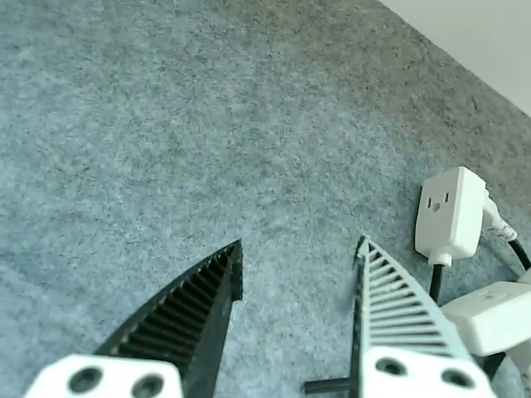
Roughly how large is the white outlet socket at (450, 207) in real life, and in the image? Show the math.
Physical span ≈ 5.8 cm
Edge pixels: (444, 264), (455, 167)
Span in pixels = sqrt((455 - 444)^2 + (264 - 167)^2) = 98 px
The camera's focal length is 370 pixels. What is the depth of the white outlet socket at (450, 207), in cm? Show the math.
Depth = focal length * physical span / span in pixels = 370 * 5.8 / 98 = 21.9 cm
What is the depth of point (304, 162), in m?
0.224
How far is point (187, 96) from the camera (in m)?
0.216
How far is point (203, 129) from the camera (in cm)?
21.0
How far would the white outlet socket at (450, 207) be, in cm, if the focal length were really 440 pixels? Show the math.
Depth = focal length * physical span / span in pixels = 440 * 5.8 / 98 = 26.0 cm
